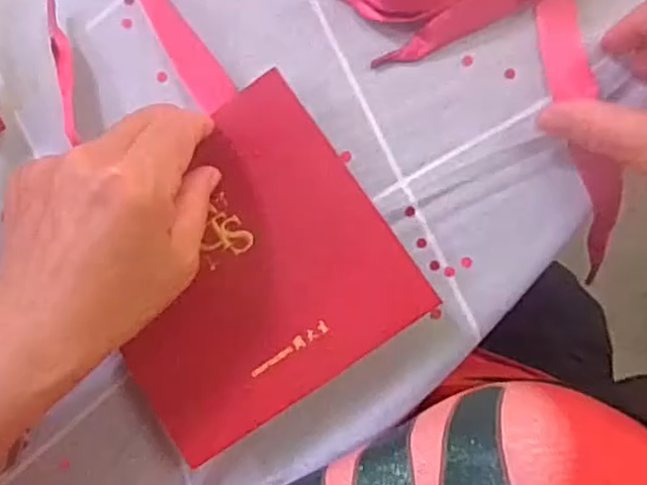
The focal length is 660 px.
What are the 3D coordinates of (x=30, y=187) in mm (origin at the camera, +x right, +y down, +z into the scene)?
(-115, -21, 249)

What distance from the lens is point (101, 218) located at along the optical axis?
0.242 metres

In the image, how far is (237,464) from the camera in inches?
12.85

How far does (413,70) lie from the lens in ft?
1.135

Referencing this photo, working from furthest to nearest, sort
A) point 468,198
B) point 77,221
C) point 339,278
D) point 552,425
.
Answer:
point 468,198 > point 339,278 > point 552,425 > point 77,221

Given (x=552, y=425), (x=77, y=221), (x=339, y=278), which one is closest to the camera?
(x=77, y=221)

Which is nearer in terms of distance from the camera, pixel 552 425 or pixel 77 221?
pixel 77 221

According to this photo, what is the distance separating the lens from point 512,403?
0.293m

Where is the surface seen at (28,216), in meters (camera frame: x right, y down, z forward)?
(-0.116, -0.010, 0.248)

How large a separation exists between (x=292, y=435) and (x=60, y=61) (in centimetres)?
22.4

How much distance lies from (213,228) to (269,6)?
12.0cm

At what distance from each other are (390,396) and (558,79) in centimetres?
17.9

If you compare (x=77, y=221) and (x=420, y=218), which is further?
(x=420, y=218)

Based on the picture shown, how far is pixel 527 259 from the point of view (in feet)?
1.117

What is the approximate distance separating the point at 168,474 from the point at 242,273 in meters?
0.111

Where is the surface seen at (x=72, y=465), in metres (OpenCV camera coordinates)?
(-0.130, 0.116, 0.325)

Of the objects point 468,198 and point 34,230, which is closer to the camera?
point 34,230

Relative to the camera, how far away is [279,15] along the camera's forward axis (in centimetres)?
34.2

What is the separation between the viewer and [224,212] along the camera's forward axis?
318 millimetres

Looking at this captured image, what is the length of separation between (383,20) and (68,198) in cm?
18.4

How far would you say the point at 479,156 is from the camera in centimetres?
34.5

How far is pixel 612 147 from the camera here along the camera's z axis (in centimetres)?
31.0

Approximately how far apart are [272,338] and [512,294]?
123 mm
